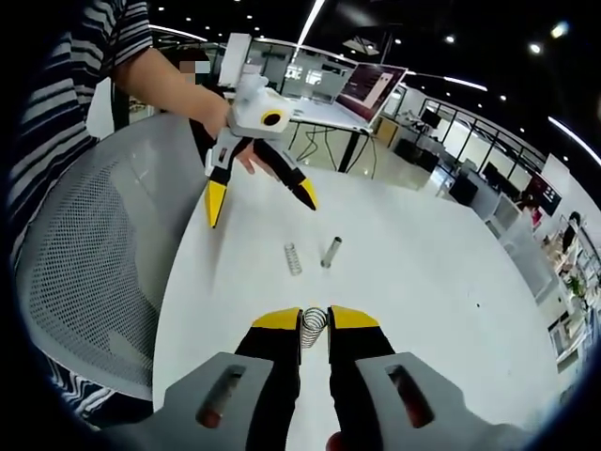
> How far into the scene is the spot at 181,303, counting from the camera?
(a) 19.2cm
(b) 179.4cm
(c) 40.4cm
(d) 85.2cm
(a) 19.2cm
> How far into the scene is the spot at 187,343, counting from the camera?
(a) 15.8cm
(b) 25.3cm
(a) 15.8cm
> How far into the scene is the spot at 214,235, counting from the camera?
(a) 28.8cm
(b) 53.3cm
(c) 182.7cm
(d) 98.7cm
(a) 28.8cm
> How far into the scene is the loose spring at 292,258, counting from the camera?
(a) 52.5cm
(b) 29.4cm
(b) 29.4cm
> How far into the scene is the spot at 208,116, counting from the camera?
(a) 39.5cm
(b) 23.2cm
(b) 23.2cm
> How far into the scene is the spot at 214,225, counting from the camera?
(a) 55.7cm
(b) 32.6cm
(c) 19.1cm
(c) 19.1cm
